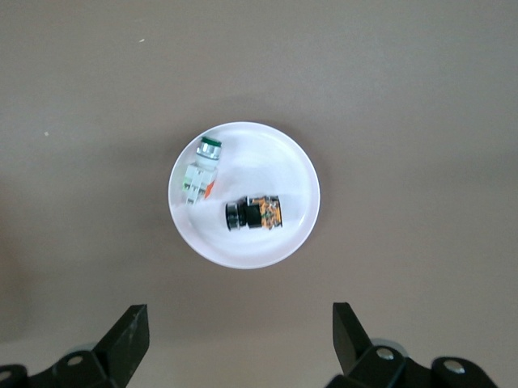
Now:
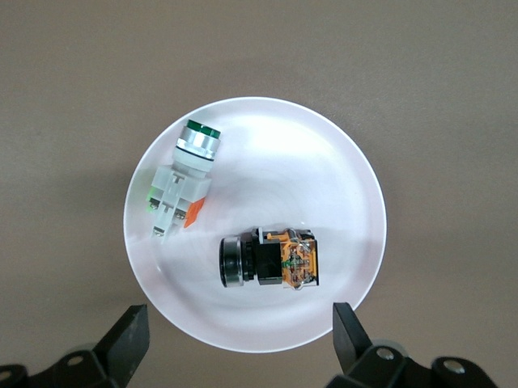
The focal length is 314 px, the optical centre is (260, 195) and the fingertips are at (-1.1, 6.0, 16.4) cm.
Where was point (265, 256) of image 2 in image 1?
[251, 212]
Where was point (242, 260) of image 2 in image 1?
[238, 215]
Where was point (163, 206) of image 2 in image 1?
[192, 187]
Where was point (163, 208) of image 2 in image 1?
[192, 189]
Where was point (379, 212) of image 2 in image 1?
[316, 185]
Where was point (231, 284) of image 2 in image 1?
[233, 229]
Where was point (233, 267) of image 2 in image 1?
[233, 220]
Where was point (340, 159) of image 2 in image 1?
[293, 155]
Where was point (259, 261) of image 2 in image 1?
[248, 215]
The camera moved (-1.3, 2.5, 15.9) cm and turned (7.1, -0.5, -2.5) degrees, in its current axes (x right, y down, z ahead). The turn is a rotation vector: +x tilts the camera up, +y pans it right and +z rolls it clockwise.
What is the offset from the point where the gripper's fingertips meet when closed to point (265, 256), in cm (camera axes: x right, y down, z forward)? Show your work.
In image 1: (251, 212)
Lens distortion: small
Corrected for the turn = (251, 212) rotated by (-7.1, 0.5, 2.5) degrees = (252, 251)
Disparity in x = 252 - 265 = -13 px
Pixels from centre = 252 - 260 = -8 px
Depth = (focal length * move right - pixels from centre * move ahead) / disparity = (314 * (-1.3) - (-8) * 15.9) / (-13) = (-408.2 - (-127.2)) / (-13) = -281 / (-13) = 21.6 cm
Right of the camera = (x - centre x) * depth / focal length = (265 - 260) * 21.6 / 314 = 0.3 cm
Down from the camera = (y - centre y) * depth / focal length = (256 - 195) * 21.6 / 314 = 4.2 cm
From the fingertips = (right, down, depth) - fingertips = (0.3, 4.2, 21.6) - (-1.1, 6.0, 16.4) = (1.4, -1.8, 5.2) cm
Between the fingers? no
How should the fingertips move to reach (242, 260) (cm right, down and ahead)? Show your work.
In image 1: (238, 215)
Lens distortion: small
Corrected for the turn = (238, 215) rotated by (-7.1, 0.5, 2.5) degrees = (239, 254)
Disparity in y = 254 - 260 = -6 px, too small to triangulate
Estimated depth ~ 21.2 cm
Right of the camera = (x - centre x) * depth / focal length = (242 - 260) * 21.2 / 314 = -1.2 cm
Down from the camera = (y - centre y) * depth / focal length = (260 - 195) * 21.2 / 314 = 4.4 cm
From the fingertips = (right, down, depth) - fingertips = (-1.2, 4.4, 21.2) - (-1.1, 6.0, 16.4) = (-0.1, -1.6, 4.8) cm
Between the fingers? no
